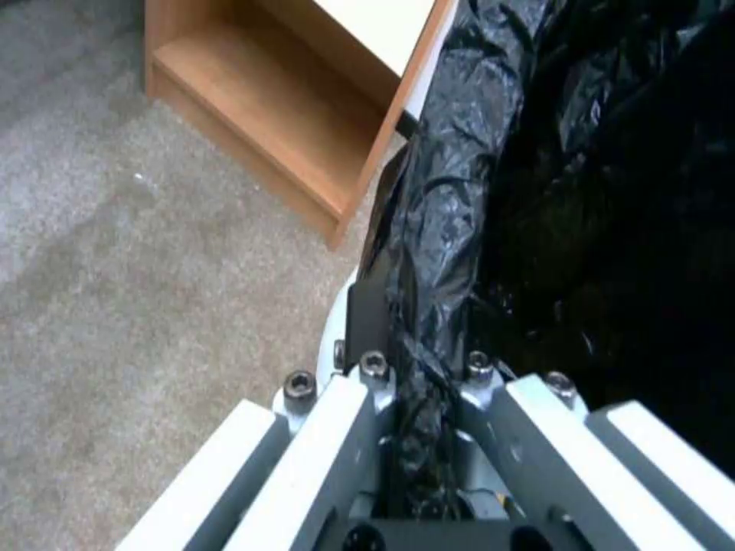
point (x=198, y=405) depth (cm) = 47.0
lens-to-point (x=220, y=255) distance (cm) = 57.6
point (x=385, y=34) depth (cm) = 45.7
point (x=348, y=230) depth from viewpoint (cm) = 71.4
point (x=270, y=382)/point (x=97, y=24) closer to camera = point (x=270, y=382)
